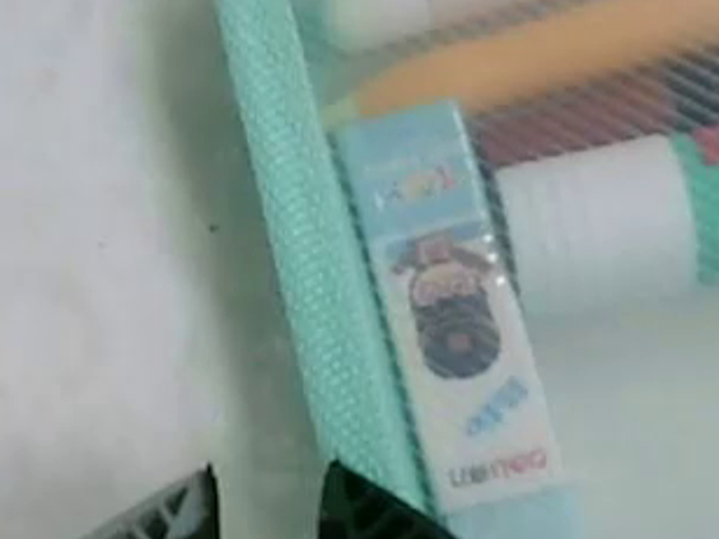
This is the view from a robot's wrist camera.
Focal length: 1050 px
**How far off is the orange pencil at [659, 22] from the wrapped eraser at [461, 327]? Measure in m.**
Around 0.051 metres, point to point.

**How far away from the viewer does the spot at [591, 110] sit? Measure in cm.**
15.0 centimetres, roughly.

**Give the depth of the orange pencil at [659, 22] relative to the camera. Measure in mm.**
Approximately 149 millimetres.

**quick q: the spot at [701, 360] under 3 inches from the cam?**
Nope.

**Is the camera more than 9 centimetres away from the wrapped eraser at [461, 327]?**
Yep.

